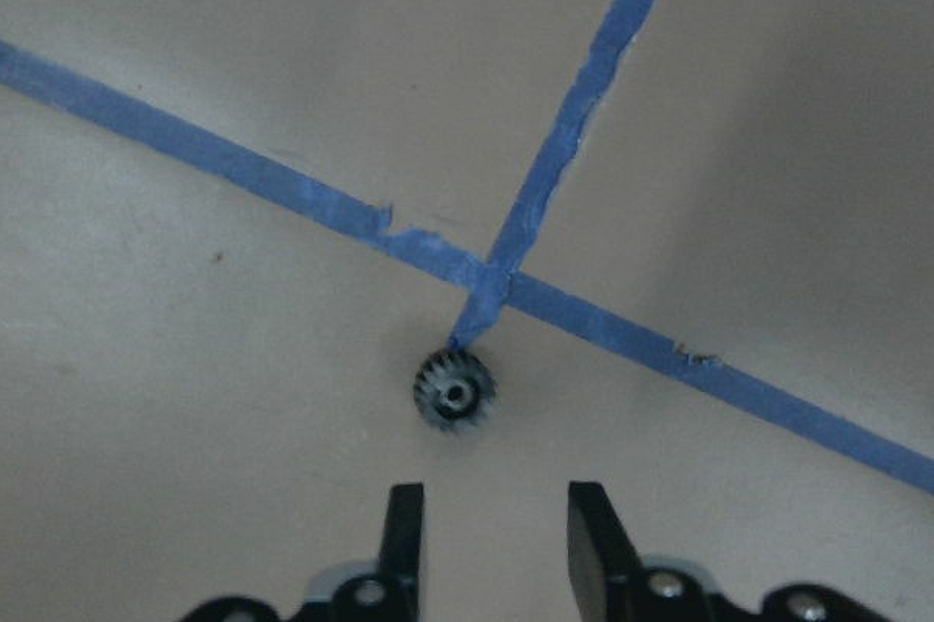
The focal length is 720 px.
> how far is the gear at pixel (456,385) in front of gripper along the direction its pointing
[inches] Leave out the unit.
1.5
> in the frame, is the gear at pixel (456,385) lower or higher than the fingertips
Higher.
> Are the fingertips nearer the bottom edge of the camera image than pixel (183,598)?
Nope.
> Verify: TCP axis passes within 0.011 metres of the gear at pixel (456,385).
Nope.
